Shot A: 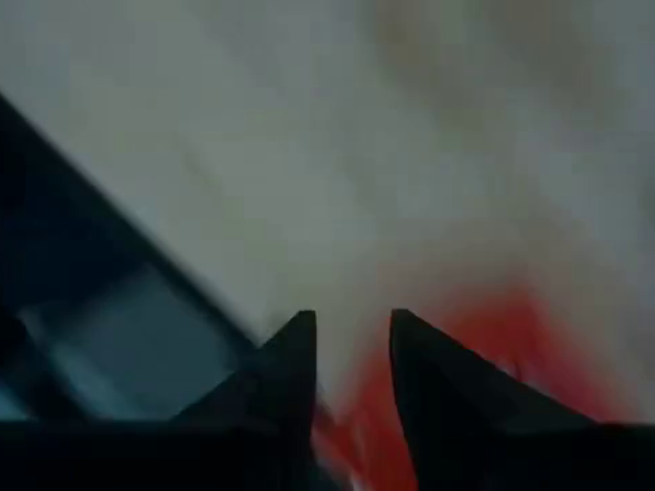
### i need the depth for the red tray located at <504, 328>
7.9 inches

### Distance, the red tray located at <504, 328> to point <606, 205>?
2.7 inches

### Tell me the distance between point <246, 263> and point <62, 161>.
4.2 inches

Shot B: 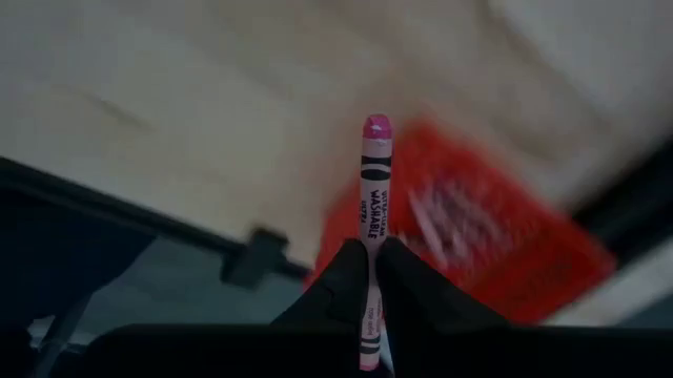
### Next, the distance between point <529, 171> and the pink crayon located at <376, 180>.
6.4 inches

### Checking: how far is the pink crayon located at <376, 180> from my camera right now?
3.6 inches

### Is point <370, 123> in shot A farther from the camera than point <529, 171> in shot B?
no

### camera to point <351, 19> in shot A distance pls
6.0 inches

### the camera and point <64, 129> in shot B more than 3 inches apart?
yes

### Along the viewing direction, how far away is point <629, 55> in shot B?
6.7 inches

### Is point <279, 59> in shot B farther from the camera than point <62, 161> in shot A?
no

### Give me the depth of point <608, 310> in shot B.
11.9 inches

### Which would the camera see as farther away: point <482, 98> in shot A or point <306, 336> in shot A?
point <482, 98> in shot A

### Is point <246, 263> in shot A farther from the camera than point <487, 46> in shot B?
yes

